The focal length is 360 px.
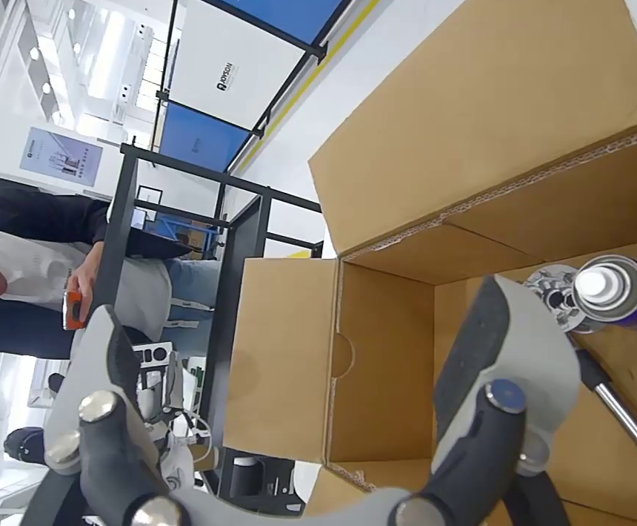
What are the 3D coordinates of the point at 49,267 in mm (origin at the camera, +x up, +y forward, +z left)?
(-21, 863, 678)

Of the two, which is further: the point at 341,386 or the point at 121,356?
the point at 341,386

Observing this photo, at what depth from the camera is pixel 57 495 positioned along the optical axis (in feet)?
0.234

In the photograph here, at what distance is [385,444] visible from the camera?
0.393 m

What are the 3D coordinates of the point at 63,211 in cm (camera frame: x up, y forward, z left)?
(12.3, 90.7, 67.2)

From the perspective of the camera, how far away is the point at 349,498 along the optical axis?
30.7 centimetres

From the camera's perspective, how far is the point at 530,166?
0.733ft

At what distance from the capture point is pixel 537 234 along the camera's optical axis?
0.991 feet

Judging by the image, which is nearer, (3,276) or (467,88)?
(467,88)

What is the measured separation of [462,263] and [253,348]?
0.255m

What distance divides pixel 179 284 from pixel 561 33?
1.155 meters

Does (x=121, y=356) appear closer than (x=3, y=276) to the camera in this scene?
Yes

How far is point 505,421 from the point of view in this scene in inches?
2.77

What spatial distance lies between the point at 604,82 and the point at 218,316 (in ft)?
3.461

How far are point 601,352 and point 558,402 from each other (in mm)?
299

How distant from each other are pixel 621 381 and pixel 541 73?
0.822 feet

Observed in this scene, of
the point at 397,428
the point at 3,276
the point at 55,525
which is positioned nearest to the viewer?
the point at 55,525

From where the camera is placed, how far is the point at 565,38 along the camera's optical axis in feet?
0.625

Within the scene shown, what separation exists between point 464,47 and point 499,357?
23.7 centimetres

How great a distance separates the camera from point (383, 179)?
13.24 inches

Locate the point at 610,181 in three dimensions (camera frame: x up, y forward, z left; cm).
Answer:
(4.8, 21.9, -17.9)

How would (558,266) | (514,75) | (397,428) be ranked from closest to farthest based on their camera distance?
(514,75), (558,266), (397,428)

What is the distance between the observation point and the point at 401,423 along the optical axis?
409 mm
